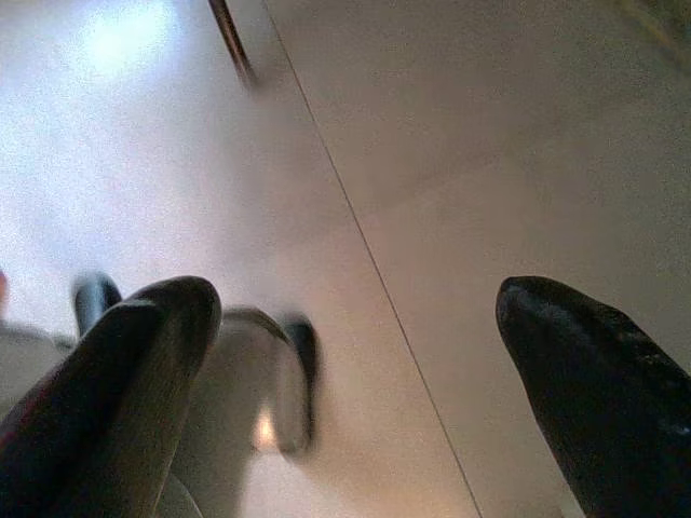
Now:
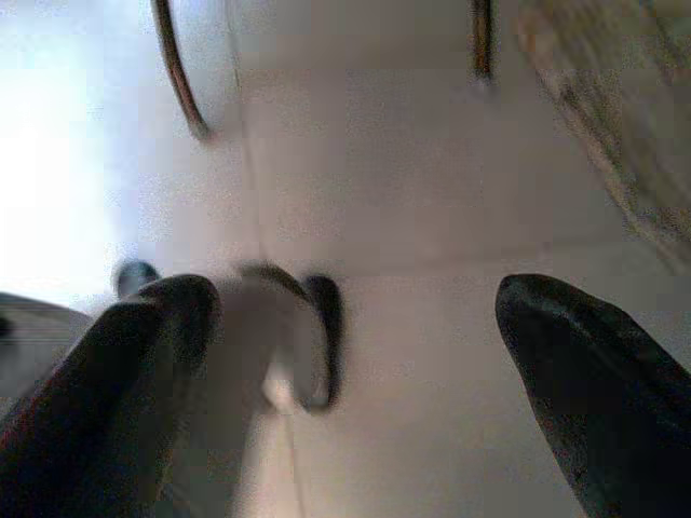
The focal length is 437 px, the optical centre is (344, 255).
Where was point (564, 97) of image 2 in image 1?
out of view
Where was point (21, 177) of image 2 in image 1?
[90, 177]
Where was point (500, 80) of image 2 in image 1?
out of view
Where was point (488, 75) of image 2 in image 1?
out of view
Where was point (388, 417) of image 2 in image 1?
hidden
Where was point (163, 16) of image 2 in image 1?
out of view
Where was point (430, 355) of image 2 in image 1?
[538, 232]
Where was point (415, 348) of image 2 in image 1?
[522, 229]
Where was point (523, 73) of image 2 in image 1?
out of view
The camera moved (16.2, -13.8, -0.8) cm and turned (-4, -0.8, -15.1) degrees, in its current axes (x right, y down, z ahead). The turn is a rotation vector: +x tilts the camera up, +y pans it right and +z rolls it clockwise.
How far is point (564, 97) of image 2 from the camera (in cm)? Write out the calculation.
In image 1: out of view, so can't triangulate
Depth ≈ 57.6 cm
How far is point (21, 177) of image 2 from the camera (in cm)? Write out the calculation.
In image 1: (90, 177)
Lens distortion: small
Without the rotation = (90, 177) rotated by (4, 0.8, 15.1) degrees = (126, 82)
Disparity in x = 126 - 21 = 105 px
Pixels from centre = 126 - 344 = -218 px
Depth = (focal length × move right - pixels from centre × move ahead) / disparity = (437 × 16.2 - (-218) × (-0.8)) / 105 = (7079.4 - 174.4) / 105 = 6905 / 105 = 65.8 cm
